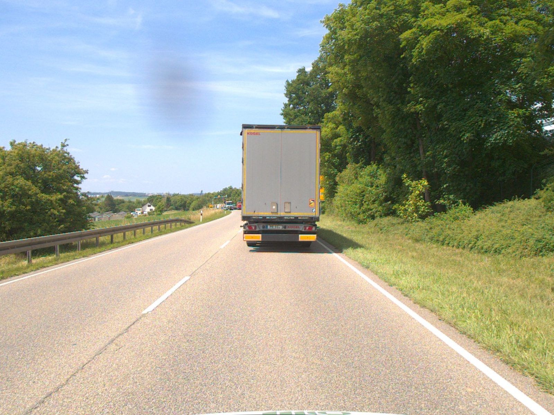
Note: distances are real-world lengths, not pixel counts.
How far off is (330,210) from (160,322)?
53.9 meters

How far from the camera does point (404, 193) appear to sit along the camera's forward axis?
31338mm

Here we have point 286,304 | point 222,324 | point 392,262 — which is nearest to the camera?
point 222,324

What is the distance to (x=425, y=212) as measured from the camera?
26300mm

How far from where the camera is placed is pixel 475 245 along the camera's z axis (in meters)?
18.4

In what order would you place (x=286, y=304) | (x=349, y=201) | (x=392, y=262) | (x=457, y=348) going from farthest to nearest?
1. (x=349, y=201)
2. (x=392, y=262)
3. (x=286, y=304)
4. (x=457, y=348)

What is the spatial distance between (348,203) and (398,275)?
2995cm

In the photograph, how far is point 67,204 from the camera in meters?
20.7

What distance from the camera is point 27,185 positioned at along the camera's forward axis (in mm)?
19367

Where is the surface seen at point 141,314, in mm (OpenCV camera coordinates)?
(-1919, 1439, 7921)

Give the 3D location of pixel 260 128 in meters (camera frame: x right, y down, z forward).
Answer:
(-0.52, -2.37, 17.50)

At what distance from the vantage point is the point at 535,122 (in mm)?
25380

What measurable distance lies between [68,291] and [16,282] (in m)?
2.42

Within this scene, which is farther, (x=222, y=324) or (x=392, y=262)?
(x=392, y=262)

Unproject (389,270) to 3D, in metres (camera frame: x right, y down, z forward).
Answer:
(2.56, 1.36, 12.76)

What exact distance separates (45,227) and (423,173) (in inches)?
730

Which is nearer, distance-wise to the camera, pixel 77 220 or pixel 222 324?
pixel 222 324

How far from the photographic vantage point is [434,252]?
19.3m

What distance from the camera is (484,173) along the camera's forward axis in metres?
31.8

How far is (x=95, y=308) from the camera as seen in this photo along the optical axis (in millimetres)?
8624

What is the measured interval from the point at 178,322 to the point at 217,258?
8.66 metres

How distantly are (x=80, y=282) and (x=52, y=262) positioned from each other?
505cm

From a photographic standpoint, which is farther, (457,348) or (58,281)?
(58,281)
